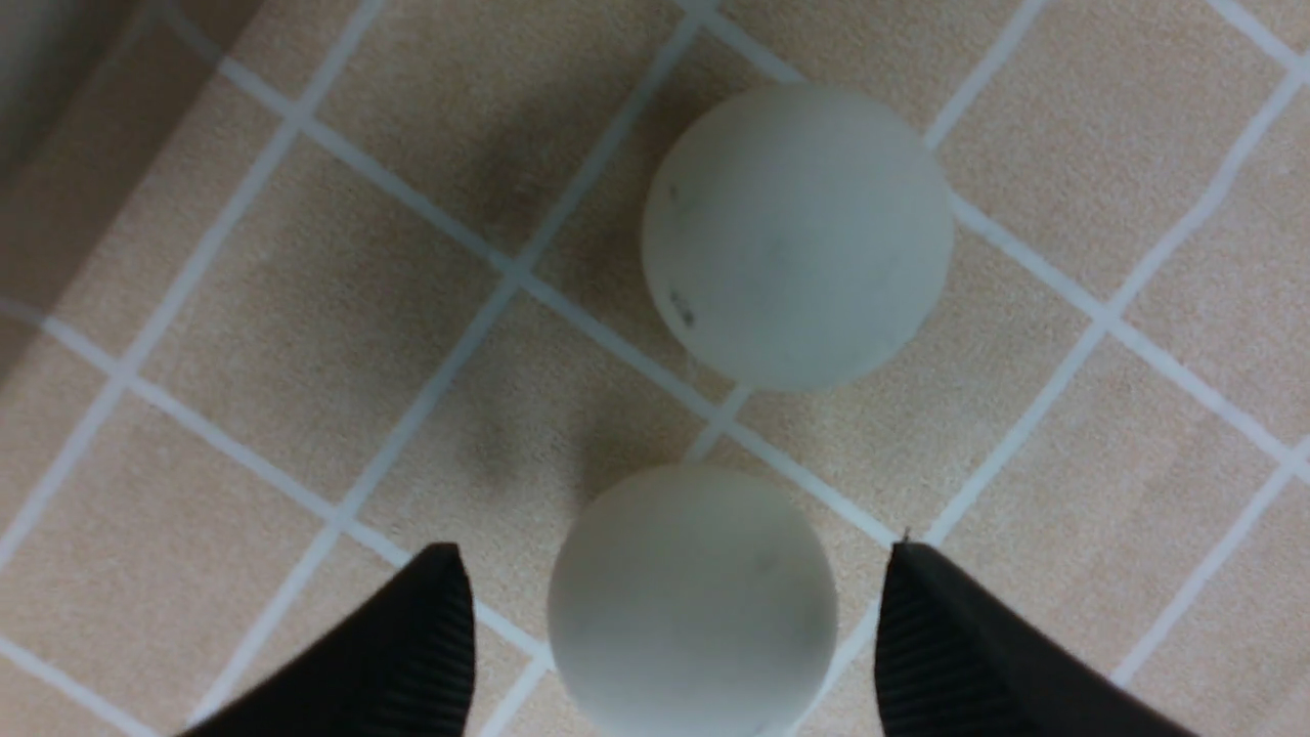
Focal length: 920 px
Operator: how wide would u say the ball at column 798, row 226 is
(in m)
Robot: 0.038 meters.
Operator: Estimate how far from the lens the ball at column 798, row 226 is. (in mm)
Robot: 106 millimeters.
